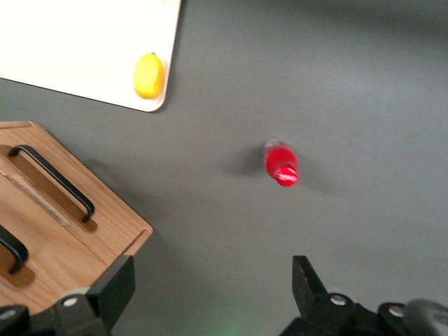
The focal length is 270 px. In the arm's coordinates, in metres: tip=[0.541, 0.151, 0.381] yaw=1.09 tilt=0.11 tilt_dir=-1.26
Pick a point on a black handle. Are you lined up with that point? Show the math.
Black handle: at (29, 150)
Going straight down, the gripper lands at: (238, 153)
Offset right in the image ≈ -0.345 m
Offset up in the image ≈ 0.028 m
Image right, in the arm's axes = (cos(yaw), sin(yaw)) = (cos(1.09), sin(1.09)) = (0.462, 0.887)
Image up, in the arm's axes = (-sin(yaw), cos(yaw)) = (-0.887, 0.462)
Move = offset right · image right + offset up · image up = -0.345 · (0.462, 0.887) + 0.028 · (-0.887, 0.462) = (-0.184, -0.293) m
Target = tip + move = (0.541, 0.151) + (-0.184, -0.293) = (0.357, -0.142) m
Length of the move = √((-0.184)² + (-0.293)²) = 0.346 m
Lined up (within 0.02 m)? 0.346 ≥ 0.02, so no
